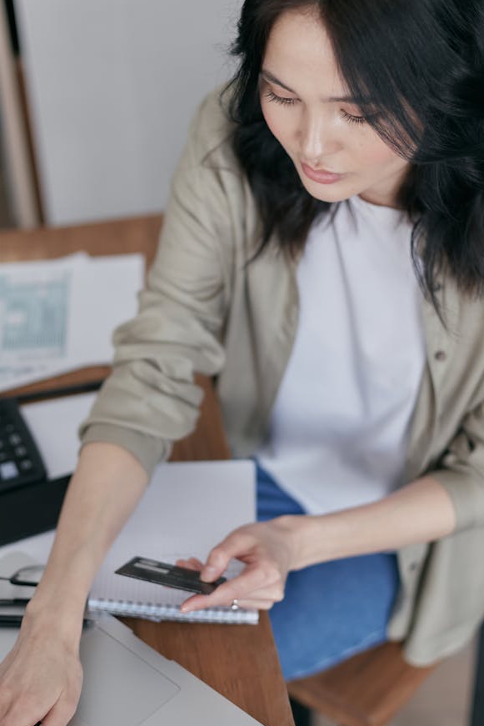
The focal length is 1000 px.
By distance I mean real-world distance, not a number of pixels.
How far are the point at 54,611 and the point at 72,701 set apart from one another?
8 cm

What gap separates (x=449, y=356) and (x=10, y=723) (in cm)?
55

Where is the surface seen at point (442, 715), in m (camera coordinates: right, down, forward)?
(0.33, 0.57, 1.63)

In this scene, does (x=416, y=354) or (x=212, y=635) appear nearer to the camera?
(x=212, y=635)

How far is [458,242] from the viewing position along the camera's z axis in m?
0.93

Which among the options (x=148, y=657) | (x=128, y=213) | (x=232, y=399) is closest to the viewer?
(x=148, y=657)

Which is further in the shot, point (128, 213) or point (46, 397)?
point (128, 213)

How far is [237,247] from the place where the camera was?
106 centimetres

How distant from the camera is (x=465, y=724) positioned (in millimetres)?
1619

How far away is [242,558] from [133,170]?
1.24 meters

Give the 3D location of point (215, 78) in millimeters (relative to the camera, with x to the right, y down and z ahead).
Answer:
(-38, -404, 1414)

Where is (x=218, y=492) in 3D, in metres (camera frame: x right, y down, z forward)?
(-0.02, 0.12, 0.95)

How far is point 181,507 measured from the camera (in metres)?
0.94

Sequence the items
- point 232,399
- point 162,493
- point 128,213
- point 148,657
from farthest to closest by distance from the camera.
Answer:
point 128,213 > point 232,399 > point 162,493 > point 148,657

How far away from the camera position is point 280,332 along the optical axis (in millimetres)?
1100

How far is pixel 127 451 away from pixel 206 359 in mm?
171

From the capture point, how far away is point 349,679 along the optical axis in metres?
1.10

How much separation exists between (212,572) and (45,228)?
707 mm

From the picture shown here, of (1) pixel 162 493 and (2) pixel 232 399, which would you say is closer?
(1) pixel 162 493

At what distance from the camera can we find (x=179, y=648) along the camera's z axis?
2.62 ft

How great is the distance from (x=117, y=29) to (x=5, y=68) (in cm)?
31

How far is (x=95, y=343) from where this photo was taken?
1173 mm

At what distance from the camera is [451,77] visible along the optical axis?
760 mm
